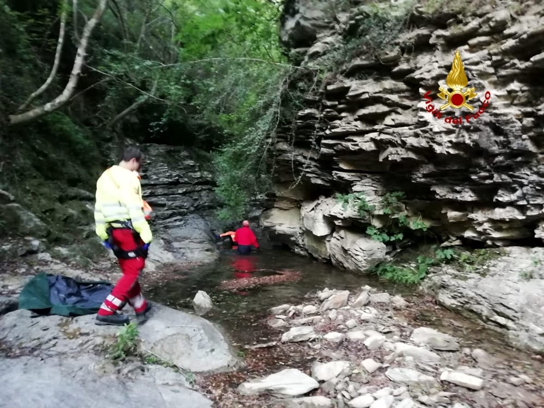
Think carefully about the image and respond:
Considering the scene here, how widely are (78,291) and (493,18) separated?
288 inches

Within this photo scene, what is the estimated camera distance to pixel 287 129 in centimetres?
975

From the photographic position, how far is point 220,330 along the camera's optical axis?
461cm

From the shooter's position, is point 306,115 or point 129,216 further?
point 306,115

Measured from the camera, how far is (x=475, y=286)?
5234 mm

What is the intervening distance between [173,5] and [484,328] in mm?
14935

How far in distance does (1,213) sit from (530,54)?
9.37 m

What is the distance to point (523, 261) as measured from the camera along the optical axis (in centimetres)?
529

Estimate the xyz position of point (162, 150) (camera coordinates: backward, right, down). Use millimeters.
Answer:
(-14812, -4610, -2242)

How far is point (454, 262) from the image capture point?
6527 mm

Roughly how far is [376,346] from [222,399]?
6.22 ft

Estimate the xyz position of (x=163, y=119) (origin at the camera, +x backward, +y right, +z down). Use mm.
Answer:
(-12641, -3915, -3051)

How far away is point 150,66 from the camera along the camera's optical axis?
33.6 ft

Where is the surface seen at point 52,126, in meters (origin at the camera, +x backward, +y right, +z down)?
(-9.23, -5.78, -2.04)

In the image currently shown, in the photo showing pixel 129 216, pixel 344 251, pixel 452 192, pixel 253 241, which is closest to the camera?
pixel 129 216

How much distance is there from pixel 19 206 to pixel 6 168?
98 centimetres

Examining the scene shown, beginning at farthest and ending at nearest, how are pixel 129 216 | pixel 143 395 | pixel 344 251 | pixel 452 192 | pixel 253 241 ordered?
pixel 253 241, pixel 344 251, pixel 452 192, pixel 129 216, pixel 143 395

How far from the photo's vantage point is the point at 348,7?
340 inches

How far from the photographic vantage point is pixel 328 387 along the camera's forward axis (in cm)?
323

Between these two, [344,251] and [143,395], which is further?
[344,251]

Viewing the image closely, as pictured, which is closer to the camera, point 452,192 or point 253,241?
point 452,192

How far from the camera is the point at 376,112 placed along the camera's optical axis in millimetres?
7332

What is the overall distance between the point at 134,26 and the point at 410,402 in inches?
588
